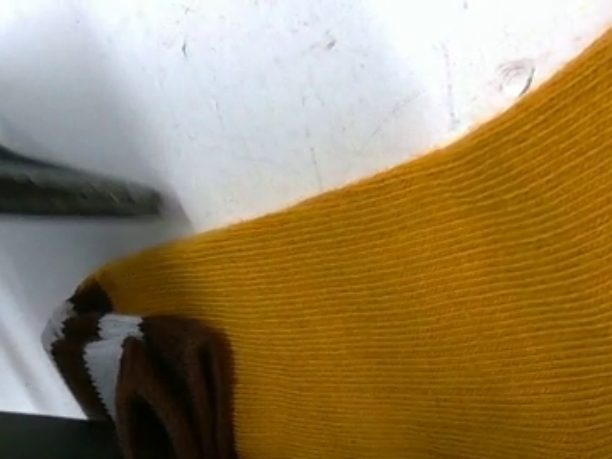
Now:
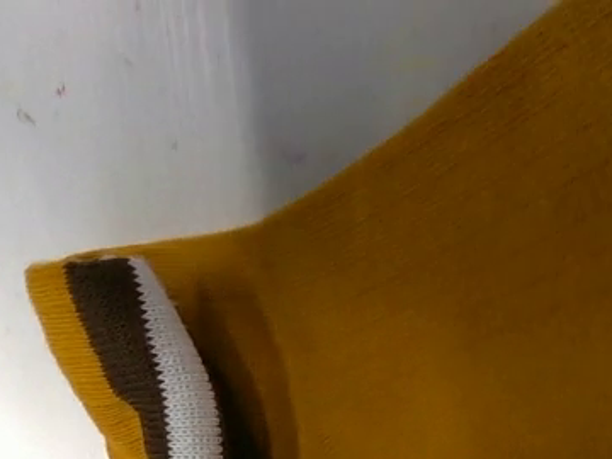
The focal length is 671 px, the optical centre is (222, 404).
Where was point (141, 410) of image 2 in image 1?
moved
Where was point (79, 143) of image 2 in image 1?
out of view
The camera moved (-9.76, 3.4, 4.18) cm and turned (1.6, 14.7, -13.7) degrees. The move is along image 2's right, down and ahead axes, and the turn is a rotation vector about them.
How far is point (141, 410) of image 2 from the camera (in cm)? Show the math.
In image 1: it moved, so can't triangulate
Depth ~ 13.1 cm
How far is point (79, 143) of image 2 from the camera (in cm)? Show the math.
In image 1: out of view, so can't triangulate
Depth ~ 15.8 cm
